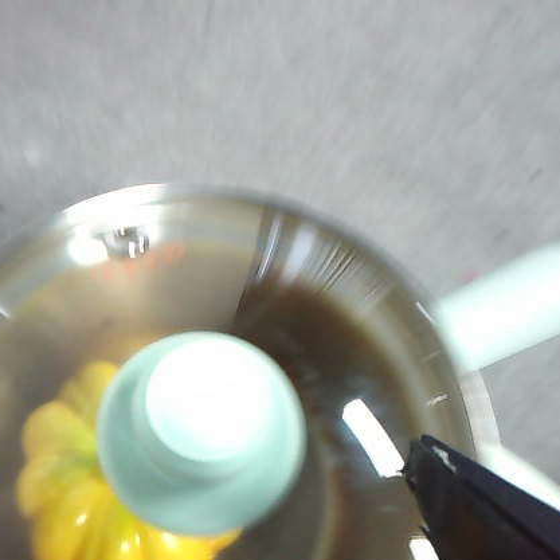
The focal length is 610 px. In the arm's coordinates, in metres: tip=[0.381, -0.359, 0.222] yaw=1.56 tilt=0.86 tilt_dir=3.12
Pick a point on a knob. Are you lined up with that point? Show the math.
Knob: pixel (200, 433)
Where the gripper would land, going straight down: (208, 462)
Error right in the picture ≈ -0.001 m
Error up in the picture ≈ 0.005 m
Picture right, in the arm's axes = (cos(yaw), sin(yaw)) = (cos(1.56), sin(1.56)) = (0.011, 1.000)
Picture up, in the arm's axes = (-sin(yaw), cos(yaw)) = (-1.000, 0.011)
Move = error right × picture right + error up × picture up = -0.001 × (0.011, 1.000) + 0.005 × (-1.000, 0.011) = (-0.005, -0.001) m
New position = tip + move = (0.381, -0.359) + (-0.005, -0.001) = (0.376, -0.360) m
Distance to move = √((-0.005)² + (-0.001)²) = 0.005 m
Lined up (within 0.02 m)? 0.005 < 0.02, so yes
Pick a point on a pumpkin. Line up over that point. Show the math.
Pumpkin: pixel (79, 527)
Where the gripper would land, going straight down: (208, 462)
Error right in the picture ≈ -0.039 m
Error up in the picture ≈ 0.000 m
Picture right, in the arm's axes = (cos(yaw), sin(yaw)) = (cos(1.56), sin(1.56)) = (0.011, 1.000)
Picture up, in the arm's axes = (-sin(yaw), cos(yaw)) = (-1.000, 0.011)
Move = error right × picture right + error up × picture up = -0.039 × (0.011, 1.000) + 0.000 × (-1.000, 0.011) = (0.000, -0.039) m
New position = tip + move = (0.381, -0.359) + (0.000, -0.039) = (0.381, -0.398) m
Distance to move = √(0.000² + (-0.039)²) = 0.039 m
Lined up to begin with (within 0.02 m)? 0.039 ≥ 0.02, so no
